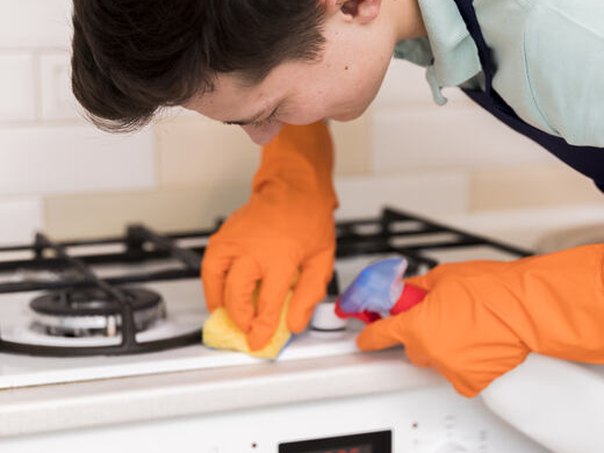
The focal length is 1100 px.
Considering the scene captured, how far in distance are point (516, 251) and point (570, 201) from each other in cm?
51

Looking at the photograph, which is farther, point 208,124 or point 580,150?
point 208,124

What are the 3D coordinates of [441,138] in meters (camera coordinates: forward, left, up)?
(1.70, -0.22, 0.14)

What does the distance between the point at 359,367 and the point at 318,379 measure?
45 millimetres

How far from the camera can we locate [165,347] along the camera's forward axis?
1.07m

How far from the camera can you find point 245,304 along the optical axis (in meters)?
1.08

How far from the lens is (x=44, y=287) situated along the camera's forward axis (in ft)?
3.72

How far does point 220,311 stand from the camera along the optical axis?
1103mm

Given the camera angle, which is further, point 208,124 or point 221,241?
point 208,124

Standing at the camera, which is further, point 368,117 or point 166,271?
point 368,117

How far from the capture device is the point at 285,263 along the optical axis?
1.12 meters

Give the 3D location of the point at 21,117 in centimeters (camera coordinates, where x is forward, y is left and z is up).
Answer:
(148, 38, 15)

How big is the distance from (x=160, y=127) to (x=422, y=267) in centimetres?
43

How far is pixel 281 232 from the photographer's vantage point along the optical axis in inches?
45.7

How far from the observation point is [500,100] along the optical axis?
1.04 m

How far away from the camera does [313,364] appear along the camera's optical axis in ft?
3.43

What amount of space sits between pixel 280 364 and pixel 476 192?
77 cm

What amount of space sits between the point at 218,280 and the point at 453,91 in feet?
2.38

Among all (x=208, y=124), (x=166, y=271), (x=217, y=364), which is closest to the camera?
(x=217, y=364)

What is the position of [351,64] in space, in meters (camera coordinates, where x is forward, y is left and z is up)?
(0.94, -0.04, 0.14)

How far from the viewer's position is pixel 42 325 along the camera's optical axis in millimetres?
1131

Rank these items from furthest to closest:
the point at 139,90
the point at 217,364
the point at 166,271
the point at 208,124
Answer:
the point at 208,124, the point at 166,271, the point at 217,364, the point at 139,90

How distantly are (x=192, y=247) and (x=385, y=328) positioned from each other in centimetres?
44
